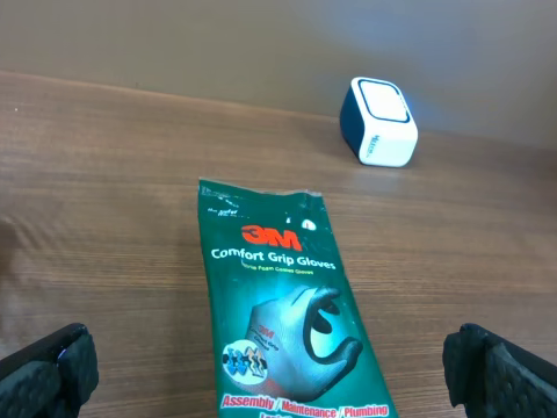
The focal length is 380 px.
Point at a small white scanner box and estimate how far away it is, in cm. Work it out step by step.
Pixel: (376, 121)
Edge pixels: (340, 122), (413, 122)
Size in the image = 413 − 340 = 73 px
Real size ≈ 10.9 cm
Depth = focal length × real size / size in the image = 380 × 10.9 / 73 = 56.7 cm
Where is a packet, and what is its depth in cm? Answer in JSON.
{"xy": [296, 364], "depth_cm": 24.9}
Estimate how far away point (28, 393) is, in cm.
7.1
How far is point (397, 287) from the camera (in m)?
0.37
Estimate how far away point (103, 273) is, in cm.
30.0
